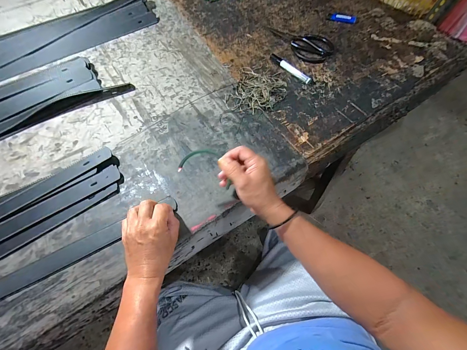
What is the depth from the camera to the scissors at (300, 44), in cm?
64.9
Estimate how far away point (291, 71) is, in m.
0.591
